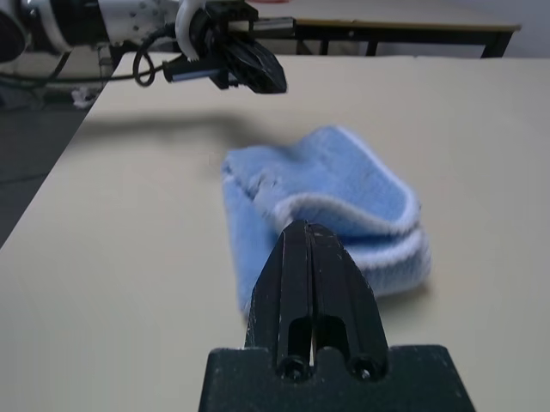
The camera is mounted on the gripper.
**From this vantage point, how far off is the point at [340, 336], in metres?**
About 0.076 metres.

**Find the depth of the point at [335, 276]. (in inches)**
About 3.6 inches.

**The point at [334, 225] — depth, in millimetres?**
About 208 millimetres.

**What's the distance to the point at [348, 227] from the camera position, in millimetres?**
About 209 millimetres.

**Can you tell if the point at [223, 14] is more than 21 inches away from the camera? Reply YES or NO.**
NO.

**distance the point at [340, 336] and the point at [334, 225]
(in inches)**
About 5.3 inches.

